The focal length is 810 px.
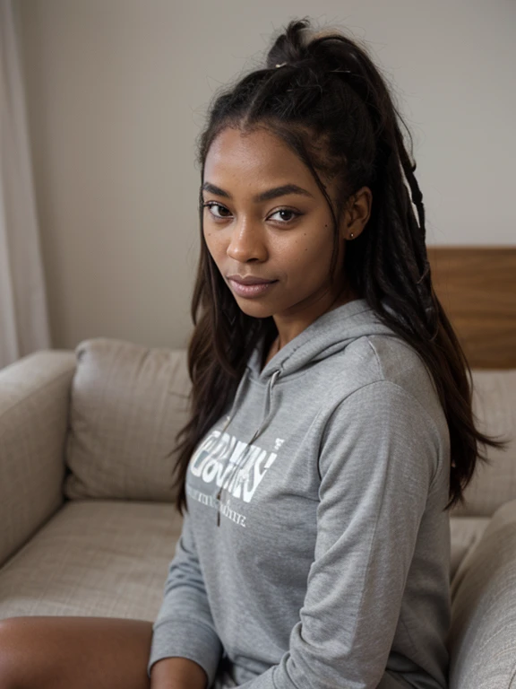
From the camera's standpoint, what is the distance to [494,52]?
2.21 metres

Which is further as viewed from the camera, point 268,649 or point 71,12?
point 71,12

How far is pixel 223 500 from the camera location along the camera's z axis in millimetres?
1054

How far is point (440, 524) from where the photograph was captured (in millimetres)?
970

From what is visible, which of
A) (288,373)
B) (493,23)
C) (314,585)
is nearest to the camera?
(314,585)

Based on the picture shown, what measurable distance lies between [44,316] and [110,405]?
0.64m

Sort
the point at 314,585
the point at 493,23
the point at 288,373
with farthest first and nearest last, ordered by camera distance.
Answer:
the point at 493,23 > the point at 288,373 > the point at 314,585

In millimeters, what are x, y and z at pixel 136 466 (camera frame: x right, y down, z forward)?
(-284, 284, 1900)

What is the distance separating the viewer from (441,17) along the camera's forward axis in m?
2.21

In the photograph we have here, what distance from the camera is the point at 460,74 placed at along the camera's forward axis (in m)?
2.23

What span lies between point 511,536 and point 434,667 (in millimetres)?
250

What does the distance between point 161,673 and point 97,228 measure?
1670 mm

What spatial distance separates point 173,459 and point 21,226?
917 mm

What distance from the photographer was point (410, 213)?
1011mm

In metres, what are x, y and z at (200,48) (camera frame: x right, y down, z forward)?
(-0.17, -0.84, 2.32)

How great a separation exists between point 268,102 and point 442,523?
21.3 inches

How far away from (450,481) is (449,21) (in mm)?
1592

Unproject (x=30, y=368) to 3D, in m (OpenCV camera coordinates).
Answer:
(-0.54, 0.06, 1.93)

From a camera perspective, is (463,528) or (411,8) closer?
(463,528)

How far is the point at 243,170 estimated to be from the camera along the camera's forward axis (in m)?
0.93

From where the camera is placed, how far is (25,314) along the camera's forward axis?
2.42m

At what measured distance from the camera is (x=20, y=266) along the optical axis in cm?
238

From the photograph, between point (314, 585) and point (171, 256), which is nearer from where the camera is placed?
point (314, 585)
